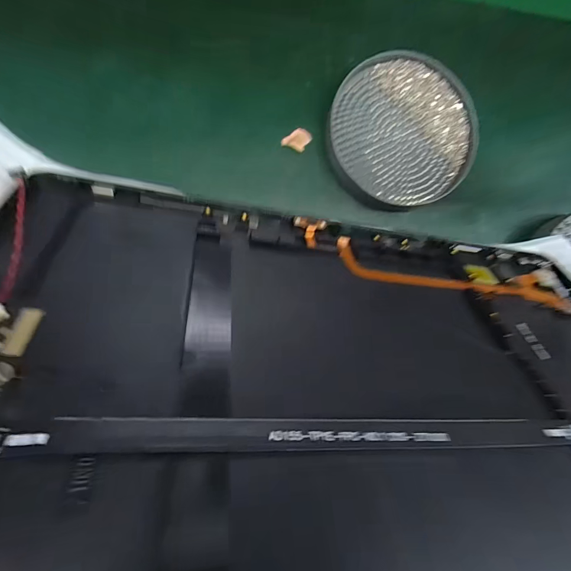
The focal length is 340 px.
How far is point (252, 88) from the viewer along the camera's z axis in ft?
0.818

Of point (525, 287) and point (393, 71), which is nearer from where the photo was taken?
point (525, 287)

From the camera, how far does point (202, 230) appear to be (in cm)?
12.6

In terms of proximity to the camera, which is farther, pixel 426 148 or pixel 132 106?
pixel 426 148

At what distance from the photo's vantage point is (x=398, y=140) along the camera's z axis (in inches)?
10.36

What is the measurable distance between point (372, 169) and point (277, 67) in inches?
4.11

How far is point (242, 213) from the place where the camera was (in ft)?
0.446

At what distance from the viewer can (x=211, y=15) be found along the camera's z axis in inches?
9.66

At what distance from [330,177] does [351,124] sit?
4.2 centimetres

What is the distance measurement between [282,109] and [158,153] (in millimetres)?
99

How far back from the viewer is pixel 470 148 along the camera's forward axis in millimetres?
265

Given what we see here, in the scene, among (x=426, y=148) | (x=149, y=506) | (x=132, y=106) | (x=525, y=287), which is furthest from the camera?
(x=426, y=148)

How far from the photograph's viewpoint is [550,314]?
150 mm

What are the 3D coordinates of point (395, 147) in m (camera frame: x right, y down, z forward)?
(0.086, -0.108, 0.263)

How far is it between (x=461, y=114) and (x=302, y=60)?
13.1cm

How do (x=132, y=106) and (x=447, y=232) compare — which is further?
(x=447, y=232)

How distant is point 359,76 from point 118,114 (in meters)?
0.180

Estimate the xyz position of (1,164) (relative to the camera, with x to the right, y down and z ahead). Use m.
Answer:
(-0.093, -0.040, 0.111)

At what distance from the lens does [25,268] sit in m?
0.092

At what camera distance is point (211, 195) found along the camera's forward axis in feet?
0.794

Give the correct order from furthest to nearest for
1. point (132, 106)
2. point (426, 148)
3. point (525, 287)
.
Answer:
point (426, 148)
point (132, 106)
point (525, 287)

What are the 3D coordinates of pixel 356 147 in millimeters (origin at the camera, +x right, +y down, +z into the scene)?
(54, -105, 257)

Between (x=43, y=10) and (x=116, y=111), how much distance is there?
79 mm
